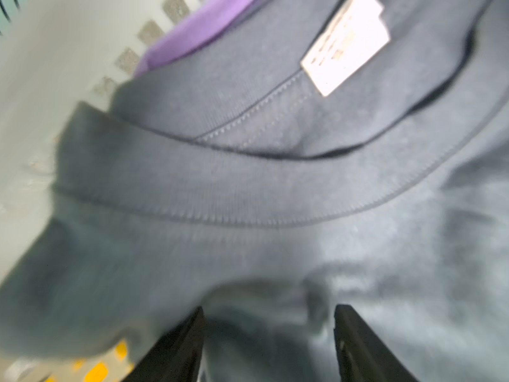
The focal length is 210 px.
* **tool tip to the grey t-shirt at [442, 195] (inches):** 3.5
